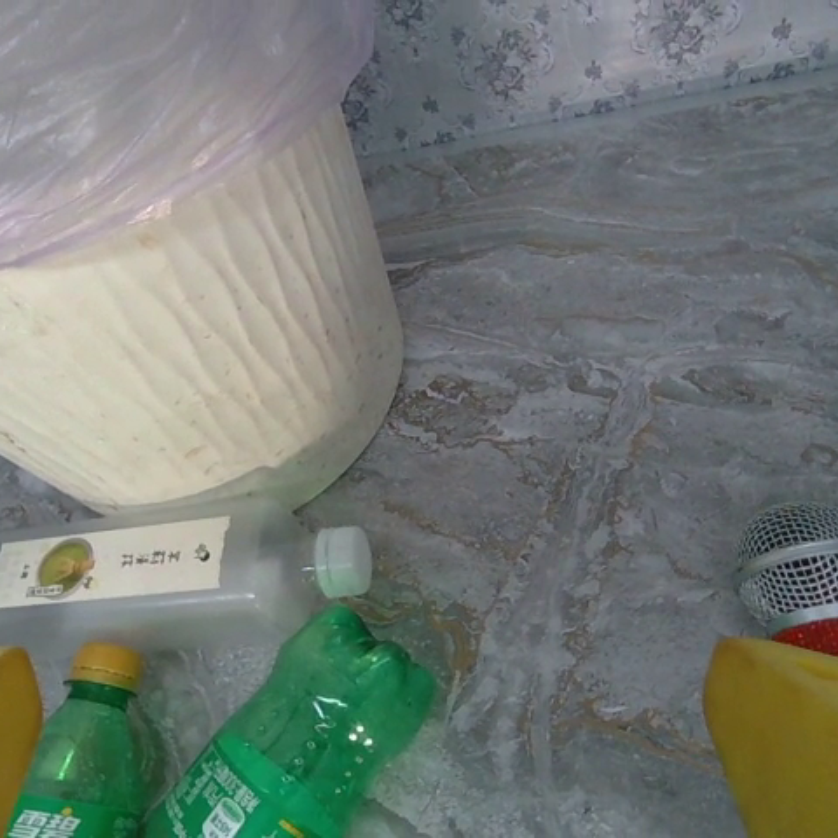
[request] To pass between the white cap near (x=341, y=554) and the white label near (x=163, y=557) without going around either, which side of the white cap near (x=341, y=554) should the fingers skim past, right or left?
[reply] left
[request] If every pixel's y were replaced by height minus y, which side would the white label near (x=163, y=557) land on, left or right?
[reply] left
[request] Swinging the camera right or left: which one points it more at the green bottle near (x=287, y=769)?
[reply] left
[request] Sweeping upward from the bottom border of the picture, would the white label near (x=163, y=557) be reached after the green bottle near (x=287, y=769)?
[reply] yes
